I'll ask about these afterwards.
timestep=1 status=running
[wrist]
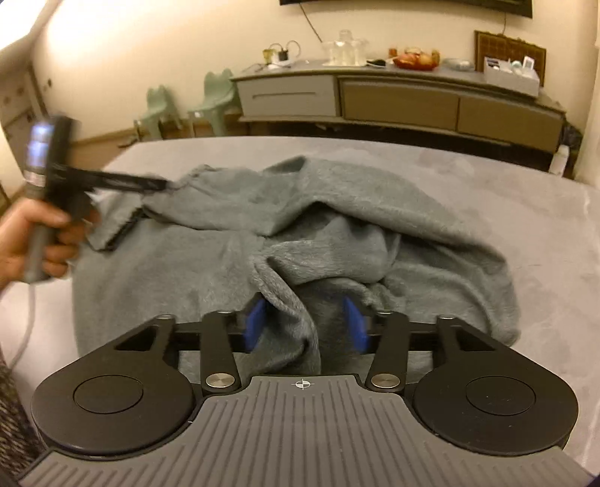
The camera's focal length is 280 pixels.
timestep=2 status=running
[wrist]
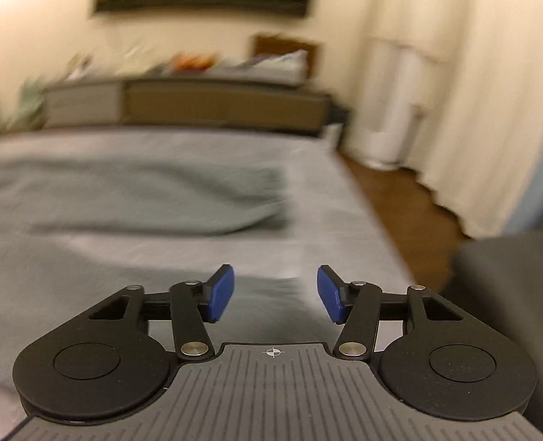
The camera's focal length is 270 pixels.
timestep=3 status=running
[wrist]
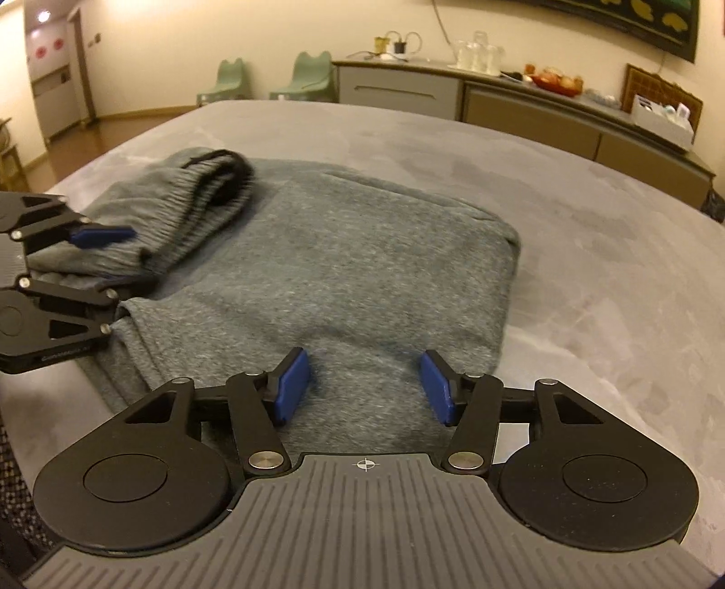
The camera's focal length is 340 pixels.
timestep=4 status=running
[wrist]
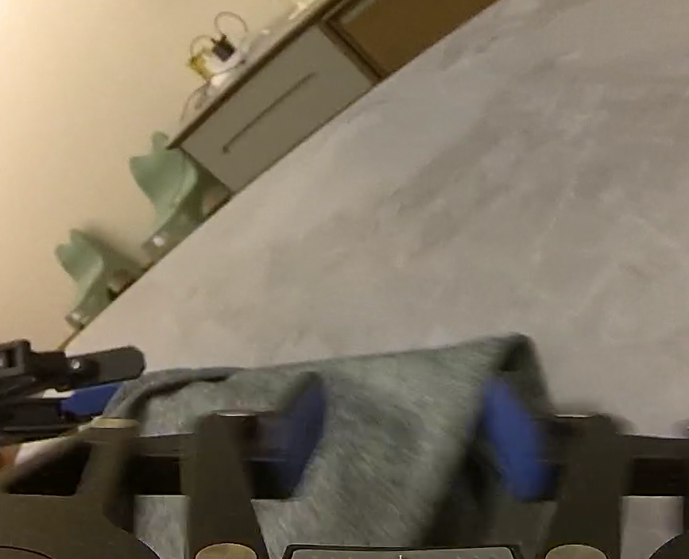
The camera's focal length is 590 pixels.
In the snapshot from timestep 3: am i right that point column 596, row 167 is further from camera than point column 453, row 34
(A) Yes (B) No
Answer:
B
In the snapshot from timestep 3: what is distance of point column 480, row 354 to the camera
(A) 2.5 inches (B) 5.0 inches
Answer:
B
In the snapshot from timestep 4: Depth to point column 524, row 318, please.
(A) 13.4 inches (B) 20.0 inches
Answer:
A
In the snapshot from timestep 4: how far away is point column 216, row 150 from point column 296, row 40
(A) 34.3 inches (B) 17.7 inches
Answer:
B
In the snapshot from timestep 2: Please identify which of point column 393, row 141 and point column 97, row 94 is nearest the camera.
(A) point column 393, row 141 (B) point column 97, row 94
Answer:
B
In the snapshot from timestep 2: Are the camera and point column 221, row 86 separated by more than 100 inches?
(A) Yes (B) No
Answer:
B
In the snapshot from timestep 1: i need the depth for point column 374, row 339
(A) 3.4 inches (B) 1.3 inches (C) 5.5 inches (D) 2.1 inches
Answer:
A
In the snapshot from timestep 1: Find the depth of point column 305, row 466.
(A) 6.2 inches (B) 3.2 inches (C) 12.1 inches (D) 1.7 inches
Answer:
D
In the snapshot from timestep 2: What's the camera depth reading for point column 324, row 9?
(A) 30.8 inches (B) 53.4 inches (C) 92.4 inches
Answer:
B
